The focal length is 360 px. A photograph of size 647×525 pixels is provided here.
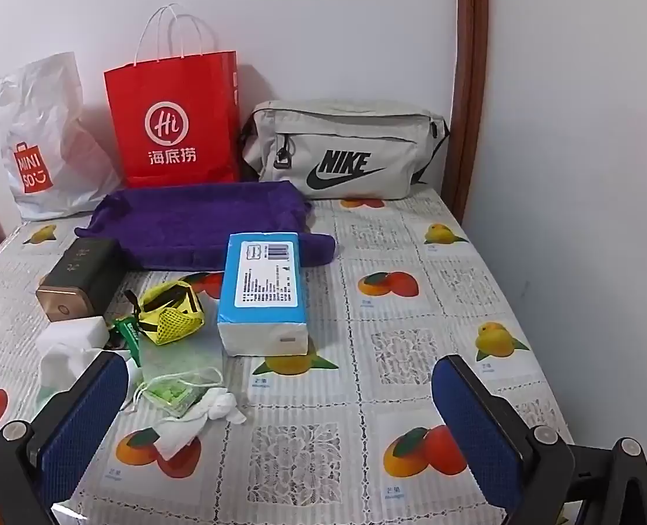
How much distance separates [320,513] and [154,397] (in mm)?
183

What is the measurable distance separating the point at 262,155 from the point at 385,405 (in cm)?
49.6

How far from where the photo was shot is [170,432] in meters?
0.287

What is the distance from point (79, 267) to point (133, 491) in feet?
0.933

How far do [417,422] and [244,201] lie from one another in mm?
475

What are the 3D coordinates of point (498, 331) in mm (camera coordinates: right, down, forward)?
(222, 87, 410)

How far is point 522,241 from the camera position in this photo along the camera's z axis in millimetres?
611

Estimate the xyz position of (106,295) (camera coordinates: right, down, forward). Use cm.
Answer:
(-28.1, 4.5, 40.6)

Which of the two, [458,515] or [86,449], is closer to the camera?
[86,449]

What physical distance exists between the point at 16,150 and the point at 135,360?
520 millimetres

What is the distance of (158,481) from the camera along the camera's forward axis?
0.800ft

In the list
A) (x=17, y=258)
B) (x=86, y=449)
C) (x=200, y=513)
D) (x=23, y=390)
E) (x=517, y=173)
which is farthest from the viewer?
(x=517, y=173)

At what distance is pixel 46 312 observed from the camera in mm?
359

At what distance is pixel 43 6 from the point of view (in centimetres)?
44.7

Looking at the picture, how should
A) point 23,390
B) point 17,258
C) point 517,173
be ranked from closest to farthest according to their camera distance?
point 23,390 < point 17,258 < point 517,173

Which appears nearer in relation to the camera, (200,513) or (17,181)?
(200,513)

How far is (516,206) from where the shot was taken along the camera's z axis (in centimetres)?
61.7

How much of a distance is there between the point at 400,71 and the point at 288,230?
45.3 cm

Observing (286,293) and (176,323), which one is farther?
(286,293)

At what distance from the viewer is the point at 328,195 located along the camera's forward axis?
0.657m

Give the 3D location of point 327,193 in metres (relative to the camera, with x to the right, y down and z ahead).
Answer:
(0.009, -0.127, 0.655)

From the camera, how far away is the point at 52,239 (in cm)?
52.7

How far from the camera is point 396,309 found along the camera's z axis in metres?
0.440
